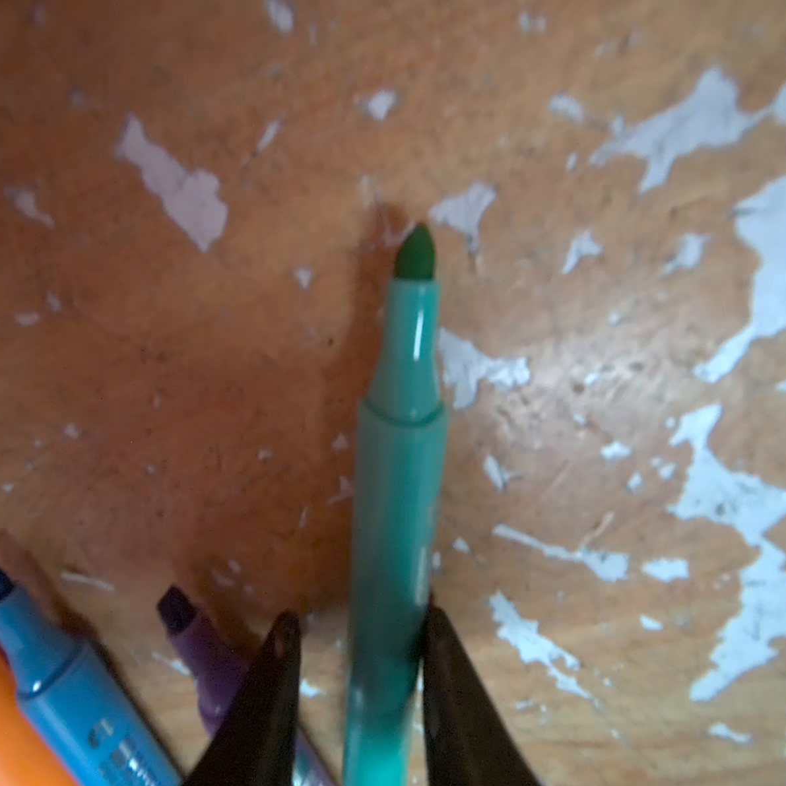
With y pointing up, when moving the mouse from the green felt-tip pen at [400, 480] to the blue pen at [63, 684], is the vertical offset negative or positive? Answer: negative
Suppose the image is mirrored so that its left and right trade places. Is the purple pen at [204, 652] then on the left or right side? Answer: right
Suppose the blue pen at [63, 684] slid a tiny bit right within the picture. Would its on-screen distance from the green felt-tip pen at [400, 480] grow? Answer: no
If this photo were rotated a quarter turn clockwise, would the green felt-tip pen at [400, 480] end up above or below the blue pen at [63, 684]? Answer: below
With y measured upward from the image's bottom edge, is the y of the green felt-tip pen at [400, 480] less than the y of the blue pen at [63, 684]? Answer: no
